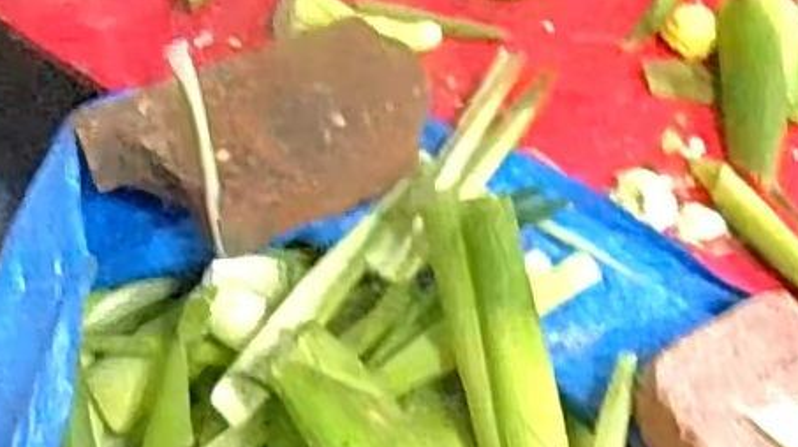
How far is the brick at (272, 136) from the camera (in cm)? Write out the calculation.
Edge pixels: (98, 190), (424, 71)
Physical size ≈ 21.2 cm
Size in the image = √((424 − 98)² + (190 − 71)²) = 347 px
Focal length ≈ 1010 px
Depth = focal length × physical size / size in the image = 1010 × 21.2 / 347 = 61.7 cm
